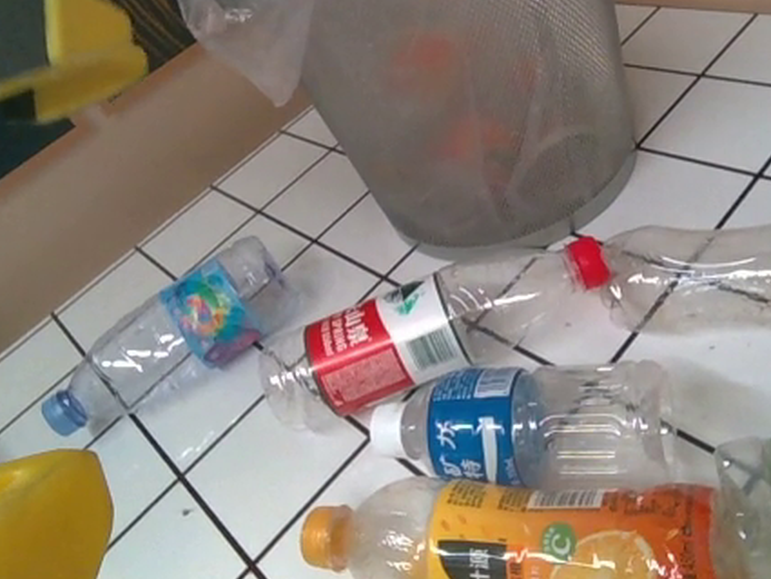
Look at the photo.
Operator: To drag the orange juice bottle at 634,567 away from the centre of the photo, which way should it be pulled, left or right?
Robot: right
Operator: If a curtain were drawn across the photo starting from the left edge, would the blue-labelled bottle at 552,429 be hidden before the centre is?
Robot: no
